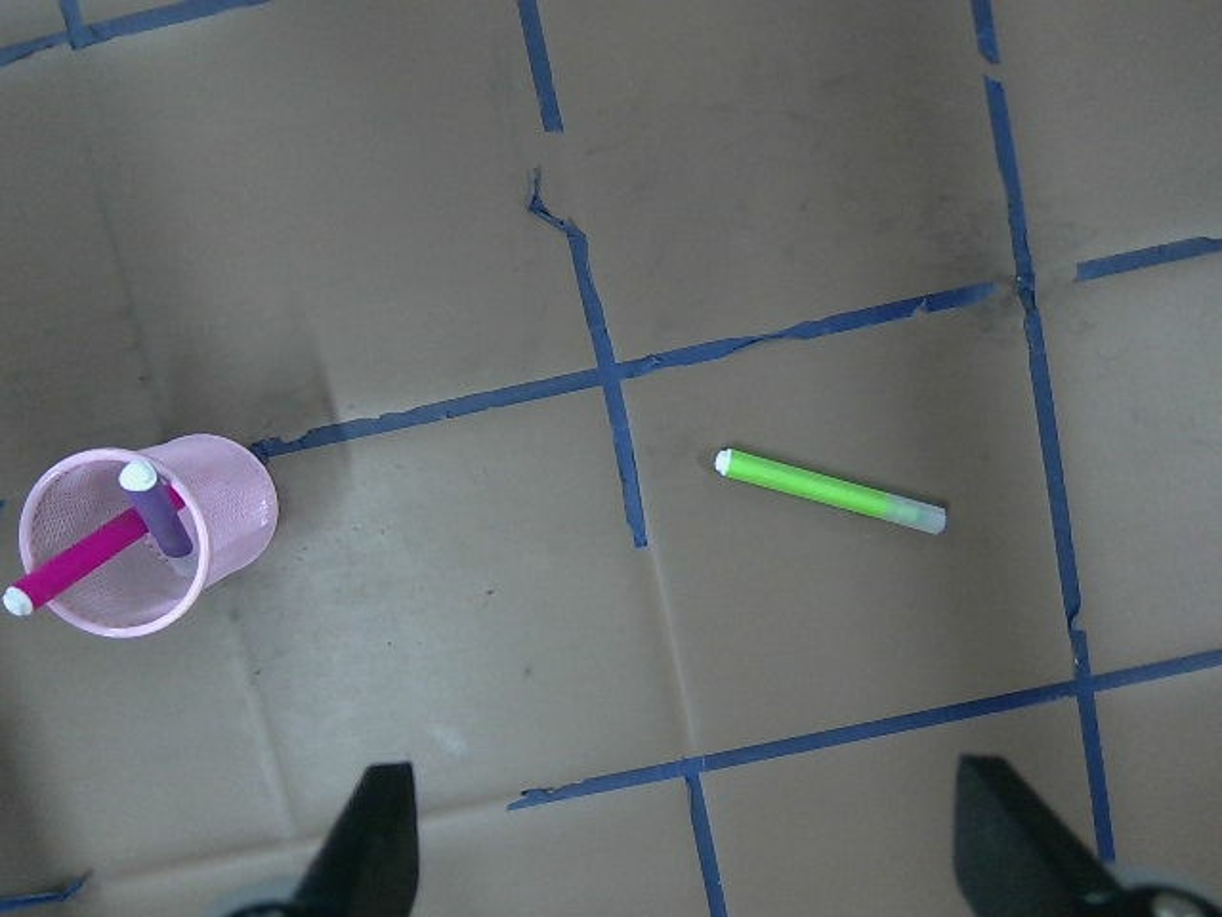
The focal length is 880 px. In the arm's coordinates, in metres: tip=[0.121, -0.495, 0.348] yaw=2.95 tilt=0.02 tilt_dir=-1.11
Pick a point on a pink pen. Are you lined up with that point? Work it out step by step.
Pink pen: pixel (125, 530)
Spot straight below the gripper: (647, 513)
Offset right in the picture ≈ -0.259 m
Offset up in the picture ≈ 0.007 m
Picture right, in the arm's axes = (cos(yaw), sin(yaw)) = (cos(2.95), sin(2.95)) = (-0.982, 0.190)
Picture up, in the arm's axes = (-sin(yaw), cos(yaw)) = (-0.190, -0.982)
Move = offset right × picture right + offset up × picture up = -0.259 × (-0.982, 0.190) + 0.007 × (-0.190, -0.982) = (0.253, -0.056) m
Target = tip + move = (0.121, -0.495) + (0.253, -0.056) = (0.374, -0.551) m
Distance to move = √(0.253² + (-0.056)²) = 0.259 m
Lined up (within 0.02 m)? 0.259 ≥ 0.02, so no
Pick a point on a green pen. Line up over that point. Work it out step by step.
Green pen: pixel (739, 467)
Spot straight below the gripper: (647, 513)
Offset right in the picture ≈ 0.052 m
Offset up in the picture ≈ 0.027 m
Picture right, in the arm's axes = (cos(yaw), sin(yaw)) = (cos(2.95), sin(2.95)) = (-0.982, 0.190)
Picture up, in the arm's axes = (-sin(yaw), cos(yaw)) = (-0.190, -0.982)
Move = offset right × picture right + offset up × picture up = 0.052 × (-0.982, 0.190) + 0.027 × (-0.190, -0.982) = (-0.056, -0.017) m
Target = tip + move = (0.121, -0.495) + (-0.056, -0.017) = (0.065, -0.512) m
Distance to move = √((-0.056)² + (-0.017)²) = 0.059 m
Lined up before moving (within 0.02 m)? 0.059 ≥ 0.02, so no
